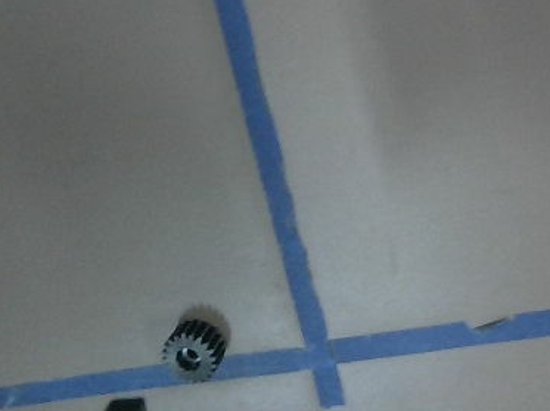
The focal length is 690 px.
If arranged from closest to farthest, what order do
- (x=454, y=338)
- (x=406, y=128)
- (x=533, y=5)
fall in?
1. (x=533, y=5)
2. (x=406, y=128)
3. (x=454, y=338)

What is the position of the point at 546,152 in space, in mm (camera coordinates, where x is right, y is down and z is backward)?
(87, -17, -216)

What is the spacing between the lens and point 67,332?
0.934 ft

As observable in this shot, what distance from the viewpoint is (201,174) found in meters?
0.25

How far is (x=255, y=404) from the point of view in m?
0.27

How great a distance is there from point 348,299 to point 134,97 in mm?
106

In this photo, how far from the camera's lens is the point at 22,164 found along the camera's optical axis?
26.4 centimetres

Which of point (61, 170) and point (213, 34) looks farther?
point (61, 170)

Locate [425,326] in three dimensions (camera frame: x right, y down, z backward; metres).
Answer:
(0.054, 0.043, -0.246)

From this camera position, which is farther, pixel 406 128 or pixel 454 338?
pixel 454 338

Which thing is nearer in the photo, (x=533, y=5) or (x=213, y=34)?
(x=533, y=5)

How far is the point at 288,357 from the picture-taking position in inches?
10.37

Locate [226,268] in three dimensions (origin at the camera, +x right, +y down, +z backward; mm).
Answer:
(-18, 23, -258)

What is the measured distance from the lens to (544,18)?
0.667 ft

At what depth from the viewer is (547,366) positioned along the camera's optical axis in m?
0.24

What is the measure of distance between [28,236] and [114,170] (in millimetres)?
49

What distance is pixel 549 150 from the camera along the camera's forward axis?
0.22 meters

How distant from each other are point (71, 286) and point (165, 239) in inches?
1.86

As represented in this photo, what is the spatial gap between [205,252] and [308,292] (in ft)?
0.14

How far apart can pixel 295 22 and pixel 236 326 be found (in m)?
0.12

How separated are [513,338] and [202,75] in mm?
142

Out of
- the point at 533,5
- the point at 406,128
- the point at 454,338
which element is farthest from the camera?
the point at 454,338

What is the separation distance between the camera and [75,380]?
29.1 cm
